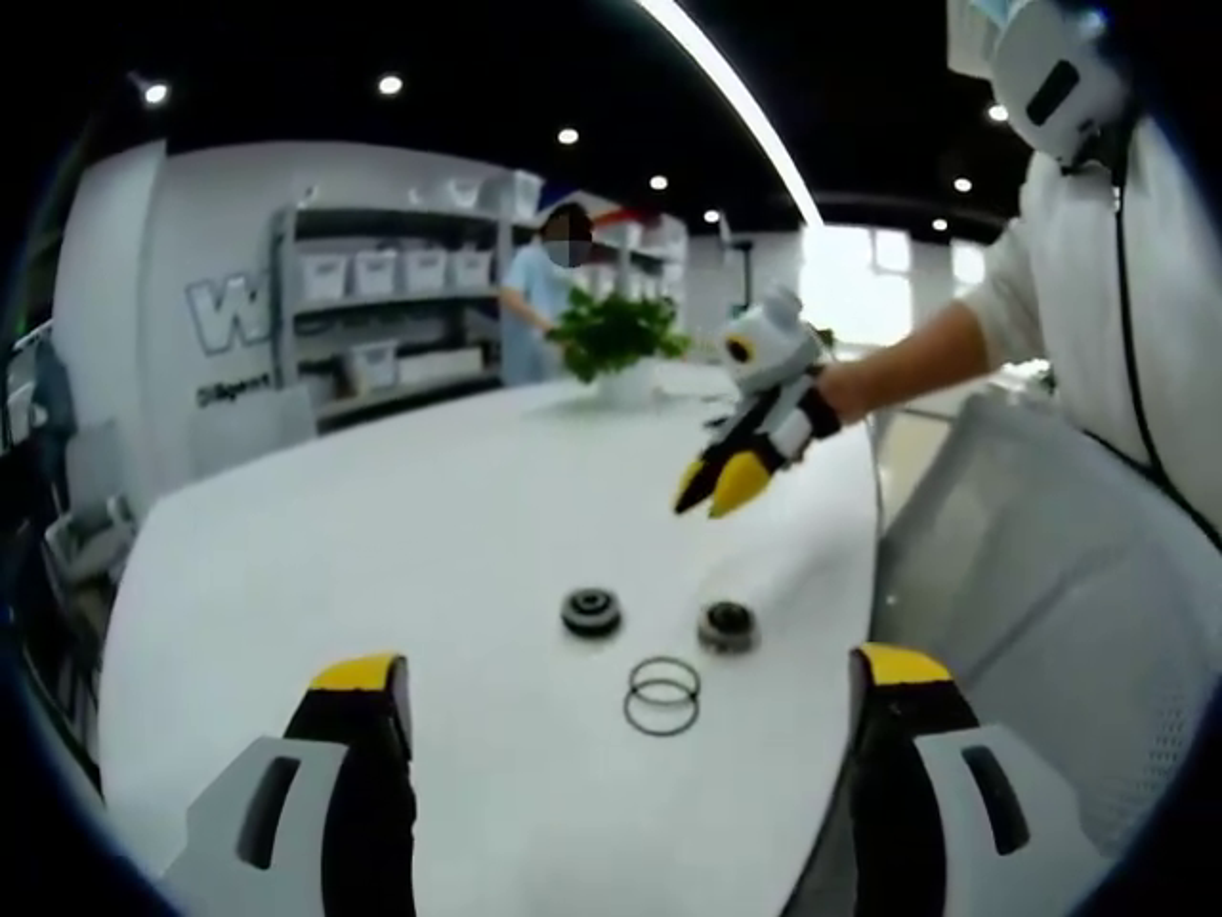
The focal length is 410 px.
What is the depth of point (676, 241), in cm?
447.4
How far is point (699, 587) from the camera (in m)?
0.322
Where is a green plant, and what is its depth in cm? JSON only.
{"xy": [613, 333], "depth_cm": 90.8}
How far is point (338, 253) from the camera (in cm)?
187.1
